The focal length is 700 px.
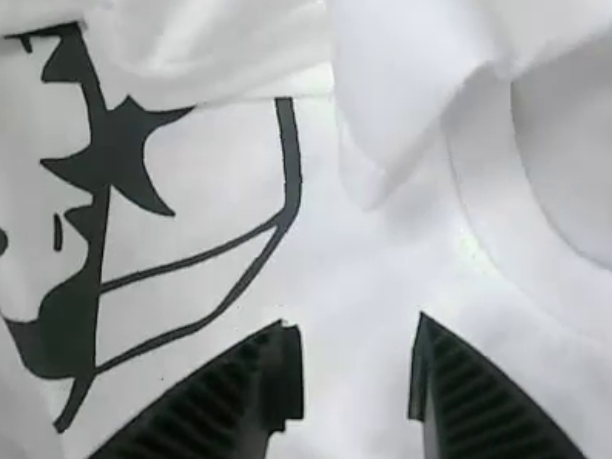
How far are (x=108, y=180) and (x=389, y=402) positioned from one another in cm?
10.3

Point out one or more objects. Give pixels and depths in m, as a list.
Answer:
- collar [591, 288]: 0.187 m
- shirt [176, 28]: 0.165 m

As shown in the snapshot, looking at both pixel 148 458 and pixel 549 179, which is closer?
pixel 148 458

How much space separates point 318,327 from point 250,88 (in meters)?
0.071

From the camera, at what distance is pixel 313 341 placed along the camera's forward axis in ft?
0.668

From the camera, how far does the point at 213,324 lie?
0.663 feet

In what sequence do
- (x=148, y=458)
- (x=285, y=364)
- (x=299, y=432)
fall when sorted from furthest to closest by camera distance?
(x=299, y=432) > (x=285, y=364) > (x=148, y=458)

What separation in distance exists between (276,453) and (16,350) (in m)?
0.084

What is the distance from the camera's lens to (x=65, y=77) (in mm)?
178

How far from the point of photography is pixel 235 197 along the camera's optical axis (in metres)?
0.186

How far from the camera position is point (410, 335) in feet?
0.653

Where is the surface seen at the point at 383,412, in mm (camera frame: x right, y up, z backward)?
(24, -56, -211)

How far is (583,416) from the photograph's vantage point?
20.4 centimetres

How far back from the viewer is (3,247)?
7.55 inches

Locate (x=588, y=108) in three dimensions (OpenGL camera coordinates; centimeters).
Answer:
(6.9, 3.0, -16.8)

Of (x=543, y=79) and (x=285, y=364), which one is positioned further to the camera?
(x=543, y=79)

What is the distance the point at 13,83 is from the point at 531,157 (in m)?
0.130

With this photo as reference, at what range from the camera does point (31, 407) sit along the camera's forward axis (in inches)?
8.51
